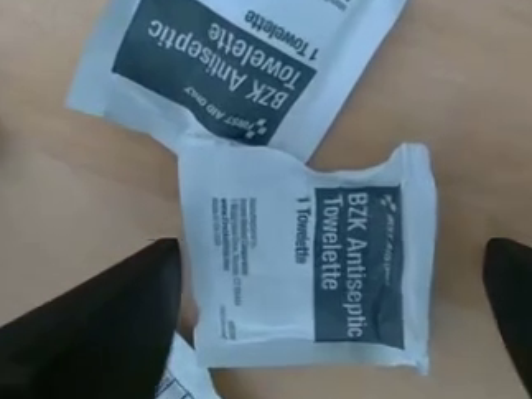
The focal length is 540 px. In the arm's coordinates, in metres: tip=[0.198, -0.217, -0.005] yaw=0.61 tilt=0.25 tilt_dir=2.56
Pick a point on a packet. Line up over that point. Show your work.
Packet: at (310, 241)
Going straight down, the gripper lands at: (340, 264)
Gap right in the picture ≈ -0.007 m
Gap up in the picture ≈ 0.005 m
Picture right, in the arm's axes = (cos(yaw), sin(yaw)) = (cos(0.61), sin(0.61)) = (0.820, 0.573)
Picture up, in the arm's axes = (-sin(yaw), cos(yaw)) = (-0.573, 0.820)
Move = gap right × picture right + gap up × picture up = -0.007 × (0.820, 0.573) + 0.005 × (-0.573, 0.820) = (-0.009, 0.000) m
Goal = tip + move = (0.198, -0.217) + (-0.009, 0.000) = (0.189, -0.217) m
Length of the move = √((-0.009)² + 0.000²) = 0.009 m
Lined up to begin with (within 0.02 m)? 0.009 < 0.02, so yes
